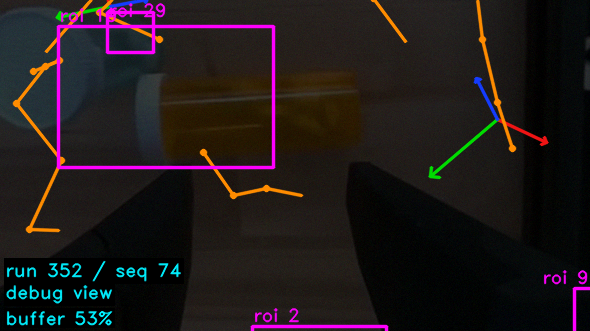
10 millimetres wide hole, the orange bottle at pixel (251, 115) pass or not no
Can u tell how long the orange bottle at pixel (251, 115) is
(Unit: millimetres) 57 millimetres
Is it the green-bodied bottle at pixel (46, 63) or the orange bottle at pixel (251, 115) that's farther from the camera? the orange bottle
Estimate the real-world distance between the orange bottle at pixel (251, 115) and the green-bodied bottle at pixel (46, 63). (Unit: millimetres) 61 millimetres
